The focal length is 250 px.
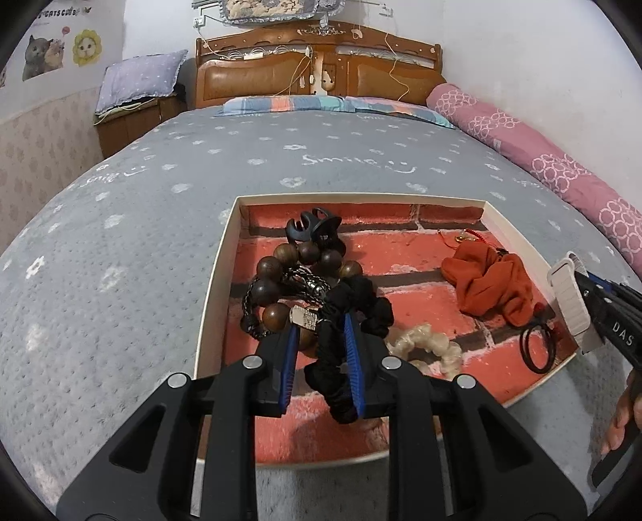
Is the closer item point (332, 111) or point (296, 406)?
point (296, 406)

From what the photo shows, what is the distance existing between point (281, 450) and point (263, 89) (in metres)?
1.678

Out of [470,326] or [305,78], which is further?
[305,78]

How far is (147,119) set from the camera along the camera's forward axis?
3.548 ft

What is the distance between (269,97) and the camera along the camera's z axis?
108.4cm

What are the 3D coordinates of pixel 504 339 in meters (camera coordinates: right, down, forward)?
(0.157, 0.072, 0.160)

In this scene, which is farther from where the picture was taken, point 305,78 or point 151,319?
point 305,78

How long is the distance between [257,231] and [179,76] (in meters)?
1.816

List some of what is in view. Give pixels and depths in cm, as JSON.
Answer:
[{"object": "black scrunchie", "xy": [353, 305], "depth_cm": 12.2}, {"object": "shallow box", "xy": [217, 281], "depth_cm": 16.4}]

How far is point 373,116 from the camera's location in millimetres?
1074

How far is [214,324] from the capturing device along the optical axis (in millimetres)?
145

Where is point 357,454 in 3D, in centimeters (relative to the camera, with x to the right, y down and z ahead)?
(2.0, 11.0, 10.3)

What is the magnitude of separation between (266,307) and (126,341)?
12.3cm

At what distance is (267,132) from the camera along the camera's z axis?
0.668 metres

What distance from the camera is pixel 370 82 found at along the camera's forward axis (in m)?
1.328

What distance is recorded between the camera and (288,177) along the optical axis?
0.383 m

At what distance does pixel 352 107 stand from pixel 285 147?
0.821 metres

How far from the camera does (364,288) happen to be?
12.9 centimetres
